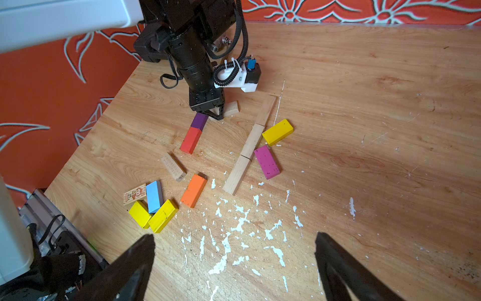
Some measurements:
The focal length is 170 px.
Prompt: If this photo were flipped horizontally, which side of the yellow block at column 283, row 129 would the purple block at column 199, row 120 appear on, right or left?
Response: Right

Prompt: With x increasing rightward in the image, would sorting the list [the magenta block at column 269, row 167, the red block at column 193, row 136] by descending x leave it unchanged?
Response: Yes

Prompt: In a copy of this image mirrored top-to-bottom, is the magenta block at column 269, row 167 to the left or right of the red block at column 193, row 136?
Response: Right

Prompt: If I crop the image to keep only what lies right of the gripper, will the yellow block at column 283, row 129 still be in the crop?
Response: Yes

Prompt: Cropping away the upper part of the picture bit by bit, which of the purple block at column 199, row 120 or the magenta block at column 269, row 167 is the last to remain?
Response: The magenta block

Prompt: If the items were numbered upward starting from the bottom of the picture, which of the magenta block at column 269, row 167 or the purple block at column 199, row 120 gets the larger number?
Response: The purple block

